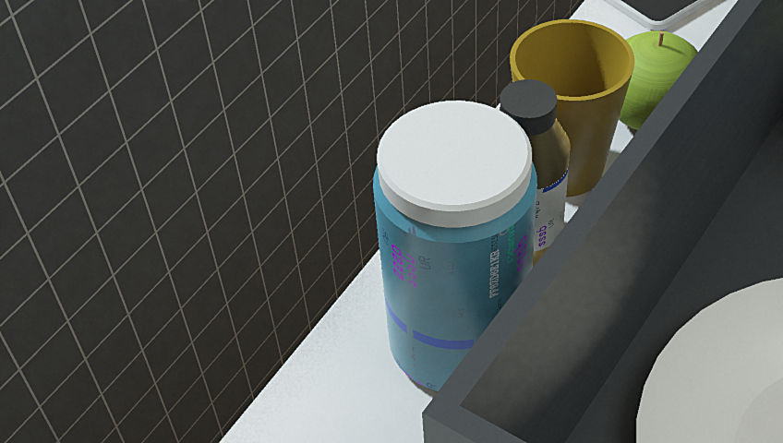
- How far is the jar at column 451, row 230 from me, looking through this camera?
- 0.511 meters
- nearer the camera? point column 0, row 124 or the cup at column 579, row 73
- the cup at column 579, row 73
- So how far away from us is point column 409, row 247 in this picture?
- 0.525 meters
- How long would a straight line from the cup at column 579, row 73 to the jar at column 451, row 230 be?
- 0.224 meters
